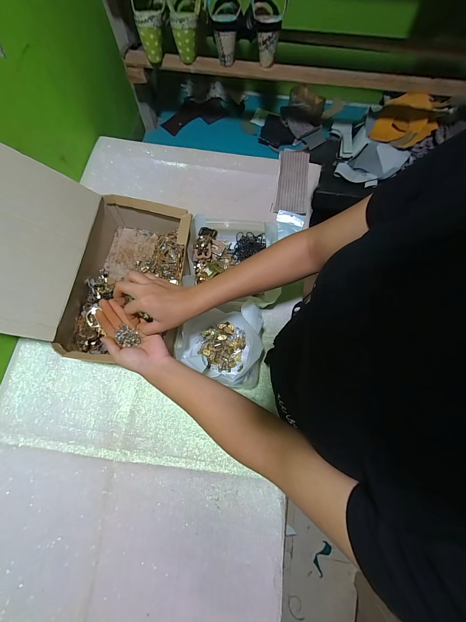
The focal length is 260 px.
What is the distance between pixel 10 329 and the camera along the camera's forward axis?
1.428 feet

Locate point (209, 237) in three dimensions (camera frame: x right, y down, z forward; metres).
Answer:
(-0.054, -0.167, 0.600)

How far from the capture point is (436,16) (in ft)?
2.504

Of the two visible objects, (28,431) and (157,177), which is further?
(157,177)

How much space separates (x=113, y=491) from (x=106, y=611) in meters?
0.172

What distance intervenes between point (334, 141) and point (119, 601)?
4.273ft

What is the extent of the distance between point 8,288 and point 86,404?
0.259m

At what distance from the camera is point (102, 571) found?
1.505 ft

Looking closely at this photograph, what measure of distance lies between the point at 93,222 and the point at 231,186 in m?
0.351

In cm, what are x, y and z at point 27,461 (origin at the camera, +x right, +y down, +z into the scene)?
(-39.4, 28.9, 50.7)

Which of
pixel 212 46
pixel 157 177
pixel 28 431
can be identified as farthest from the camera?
pixel 212 46

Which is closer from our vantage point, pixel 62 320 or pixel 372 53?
pixel 62 320

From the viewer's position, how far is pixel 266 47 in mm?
632

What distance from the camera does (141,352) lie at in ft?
1.354

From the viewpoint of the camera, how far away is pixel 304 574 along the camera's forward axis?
1.063 m

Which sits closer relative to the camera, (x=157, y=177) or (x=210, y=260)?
(x=210, y=260)

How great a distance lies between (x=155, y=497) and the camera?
1.607 feet

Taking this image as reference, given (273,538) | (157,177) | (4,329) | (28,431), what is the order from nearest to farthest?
1. (4,329)
2. (273,538)
3. (28,431)
4. (157,177)

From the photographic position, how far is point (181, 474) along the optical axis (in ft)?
1.651

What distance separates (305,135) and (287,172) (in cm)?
34.6

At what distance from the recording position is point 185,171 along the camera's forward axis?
700 millimetres

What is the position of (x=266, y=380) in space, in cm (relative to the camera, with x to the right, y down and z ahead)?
(7.1, 14.8, 56.3)

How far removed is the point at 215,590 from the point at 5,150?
838 mm
